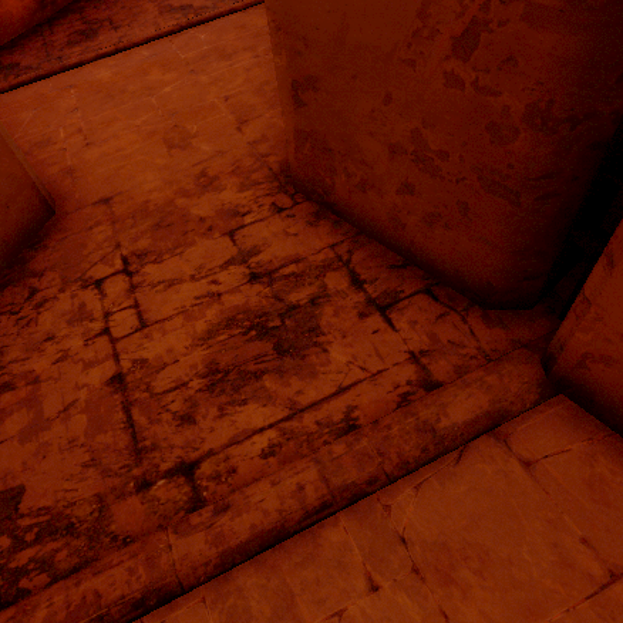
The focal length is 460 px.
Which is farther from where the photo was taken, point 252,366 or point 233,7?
point 233,7

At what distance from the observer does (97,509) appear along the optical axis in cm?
260

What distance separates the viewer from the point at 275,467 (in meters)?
2.67

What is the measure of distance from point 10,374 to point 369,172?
299 centimetres

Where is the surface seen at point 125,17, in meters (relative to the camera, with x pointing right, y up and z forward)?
(-3.16, 4.98, 7.26)

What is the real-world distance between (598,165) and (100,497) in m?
3.17

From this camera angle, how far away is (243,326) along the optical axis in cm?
328

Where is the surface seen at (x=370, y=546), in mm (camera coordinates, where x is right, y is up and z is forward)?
(286, -1189, 2399)

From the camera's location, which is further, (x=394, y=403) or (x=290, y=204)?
(x=290, y=204)

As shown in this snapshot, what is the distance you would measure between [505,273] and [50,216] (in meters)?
4.05

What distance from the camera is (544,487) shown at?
8.23 feet

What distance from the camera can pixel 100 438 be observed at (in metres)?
2.86

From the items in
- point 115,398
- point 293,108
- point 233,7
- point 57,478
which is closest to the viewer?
point 57,478

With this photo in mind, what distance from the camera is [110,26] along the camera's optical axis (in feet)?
23.3

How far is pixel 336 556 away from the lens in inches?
93.9

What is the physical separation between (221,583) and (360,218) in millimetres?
2614

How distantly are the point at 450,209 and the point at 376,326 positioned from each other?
90 centimetres

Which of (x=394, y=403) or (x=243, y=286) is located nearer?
(x=394, y=403)

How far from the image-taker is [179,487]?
2641 mm

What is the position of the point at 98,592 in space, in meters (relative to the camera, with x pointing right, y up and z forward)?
(-1.10, -1.44, 2.32)

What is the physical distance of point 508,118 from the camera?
2.18 meters

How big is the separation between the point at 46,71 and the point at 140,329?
5343mm

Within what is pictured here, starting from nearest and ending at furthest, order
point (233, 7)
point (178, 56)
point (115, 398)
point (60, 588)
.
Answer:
1. point (60, 588)
2. point (115, 398)
3. point (178, 56)
4. point (233, 7)
